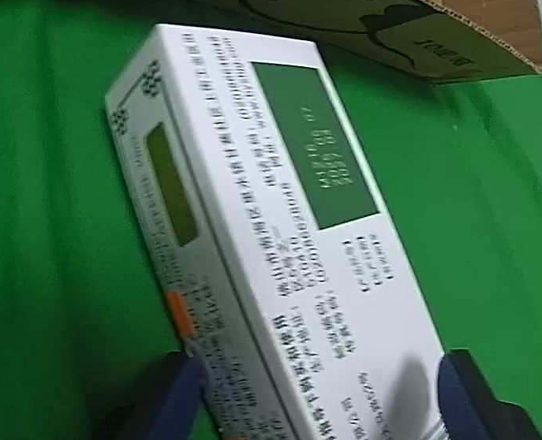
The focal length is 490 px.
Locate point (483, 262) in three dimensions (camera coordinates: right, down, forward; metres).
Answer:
(0.119, 0.024, 0.255)

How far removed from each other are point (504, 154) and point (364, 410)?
0.281m

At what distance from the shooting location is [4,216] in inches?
4.69

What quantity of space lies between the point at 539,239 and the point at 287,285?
0.922 feet

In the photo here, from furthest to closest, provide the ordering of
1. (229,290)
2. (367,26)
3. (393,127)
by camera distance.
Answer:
(393,127) → (367,26) → (229,290)

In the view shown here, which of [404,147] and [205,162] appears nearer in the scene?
[205,162]

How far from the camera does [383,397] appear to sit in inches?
4.62

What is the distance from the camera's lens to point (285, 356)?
0.106 m

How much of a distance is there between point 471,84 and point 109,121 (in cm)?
28.6

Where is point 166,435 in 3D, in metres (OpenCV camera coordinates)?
(-0.023, 0.045, 0.095)

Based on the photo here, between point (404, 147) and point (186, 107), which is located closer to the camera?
point (186, 107)

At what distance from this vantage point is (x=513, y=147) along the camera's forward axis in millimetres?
348

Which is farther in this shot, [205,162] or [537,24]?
[537,24]

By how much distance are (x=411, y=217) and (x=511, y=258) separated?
4.04 inches

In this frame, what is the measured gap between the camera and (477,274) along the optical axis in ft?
0.811

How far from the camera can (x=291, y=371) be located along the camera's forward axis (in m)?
0.105

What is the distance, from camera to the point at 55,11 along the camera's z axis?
0.147 meters

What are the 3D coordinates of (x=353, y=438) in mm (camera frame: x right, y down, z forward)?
(19, 53, 108)

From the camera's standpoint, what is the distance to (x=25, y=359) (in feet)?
0.361

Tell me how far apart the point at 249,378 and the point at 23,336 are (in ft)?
0.196

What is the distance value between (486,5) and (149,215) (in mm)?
261

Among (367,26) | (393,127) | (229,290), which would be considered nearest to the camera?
(229,290)

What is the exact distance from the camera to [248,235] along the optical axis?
115 millimetres
